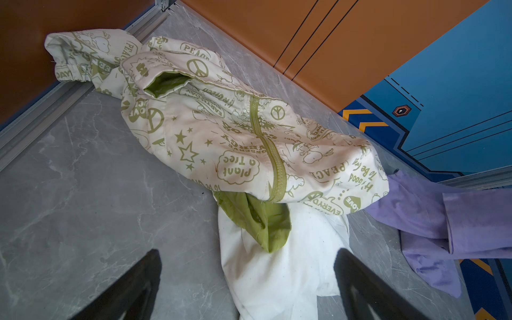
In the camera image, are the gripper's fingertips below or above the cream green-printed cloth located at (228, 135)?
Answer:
below
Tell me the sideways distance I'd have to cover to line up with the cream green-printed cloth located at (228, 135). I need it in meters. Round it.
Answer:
left by 0.03 m
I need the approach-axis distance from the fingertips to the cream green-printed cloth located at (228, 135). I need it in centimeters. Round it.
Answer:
16 cm
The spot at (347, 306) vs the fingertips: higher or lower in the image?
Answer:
lower
